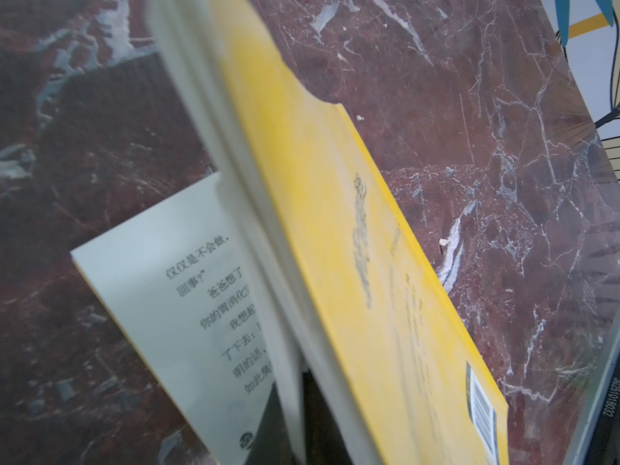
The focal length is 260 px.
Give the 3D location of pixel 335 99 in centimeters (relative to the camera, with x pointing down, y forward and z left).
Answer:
(-7.9, 16.6, -1.6)

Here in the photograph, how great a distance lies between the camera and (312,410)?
0.231 feet

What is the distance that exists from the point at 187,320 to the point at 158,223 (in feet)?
0.135

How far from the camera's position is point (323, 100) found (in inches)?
6.33

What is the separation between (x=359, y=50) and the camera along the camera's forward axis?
18.3 cm

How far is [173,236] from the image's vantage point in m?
0.111

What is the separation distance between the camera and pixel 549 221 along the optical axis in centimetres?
27.0

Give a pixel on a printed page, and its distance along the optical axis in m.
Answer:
[166, 302], 0.106 m

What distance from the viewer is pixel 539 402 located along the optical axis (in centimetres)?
21.8

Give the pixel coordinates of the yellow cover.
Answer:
(348, 242)

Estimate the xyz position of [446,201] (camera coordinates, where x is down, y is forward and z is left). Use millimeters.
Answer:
(-22, 202, -102)

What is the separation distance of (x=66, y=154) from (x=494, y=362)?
280 mm

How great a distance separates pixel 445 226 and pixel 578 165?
0.847 ft

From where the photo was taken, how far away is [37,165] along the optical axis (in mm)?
93

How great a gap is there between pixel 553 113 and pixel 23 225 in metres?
0.463

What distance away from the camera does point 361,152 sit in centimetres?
16.9

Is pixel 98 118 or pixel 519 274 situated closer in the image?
pixel 98 118

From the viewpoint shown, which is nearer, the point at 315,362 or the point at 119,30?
the point at 315,362

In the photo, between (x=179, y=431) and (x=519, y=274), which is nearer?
(x=179, y=431)
